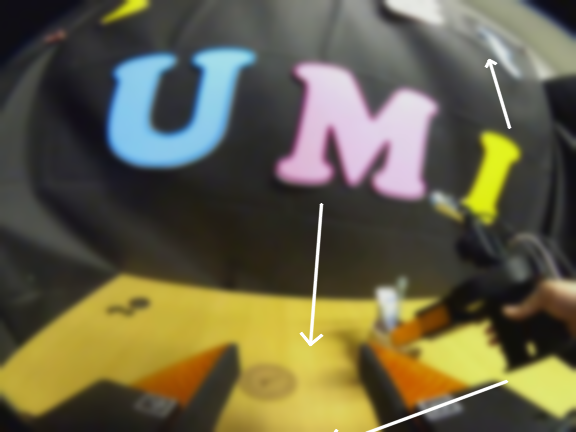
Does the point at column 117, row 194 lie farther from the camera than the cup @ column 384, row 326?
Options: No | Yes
Yes

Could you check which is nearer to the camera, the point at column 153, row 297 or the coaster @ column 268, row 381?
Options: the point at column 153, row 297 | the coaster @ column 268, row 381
the coaster @ column 268, row 381

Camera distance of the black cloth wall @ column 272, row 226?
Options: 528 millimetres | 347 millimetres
528 millimetres

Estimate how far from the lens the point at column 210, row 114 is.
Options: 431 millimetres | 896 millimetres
431 millimetres

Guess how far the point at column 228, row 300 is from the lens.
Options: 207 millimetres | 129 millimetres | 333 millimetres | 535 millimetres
535 millimetres

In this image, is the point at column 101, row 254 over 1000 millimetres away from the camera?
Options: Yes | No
No

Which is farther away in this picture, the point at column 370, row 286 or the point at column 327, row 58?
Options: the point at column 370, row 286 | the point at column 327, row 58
the point at column 370, row 286

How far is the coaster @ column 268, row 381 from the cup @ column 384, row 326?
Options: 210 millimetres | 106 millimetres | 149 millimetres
210 millimetres

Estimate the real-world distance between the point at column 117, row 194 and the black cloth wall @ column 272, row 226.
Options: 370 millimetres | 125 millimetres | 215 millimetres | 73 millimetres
370 millimetres

